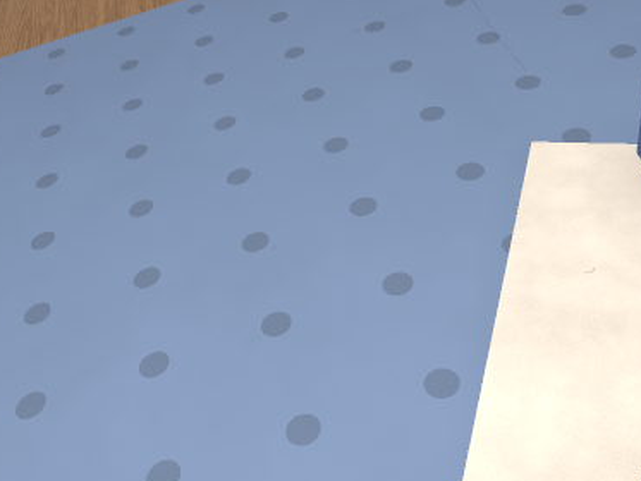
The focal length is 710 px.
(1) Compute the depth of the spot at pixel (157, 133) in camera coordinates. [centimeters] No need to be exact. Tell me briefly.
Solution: The spot at pixel (157, 133) appears at a camera distance of 46 centimeters.
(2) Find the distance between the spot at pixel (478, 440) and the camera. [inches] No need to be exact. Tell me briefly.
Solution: From where the picture was taken, the spot at pixel (478, 440) is about 10 inches away.
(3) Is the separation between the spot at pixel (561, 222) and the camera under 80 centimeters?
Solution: Yes
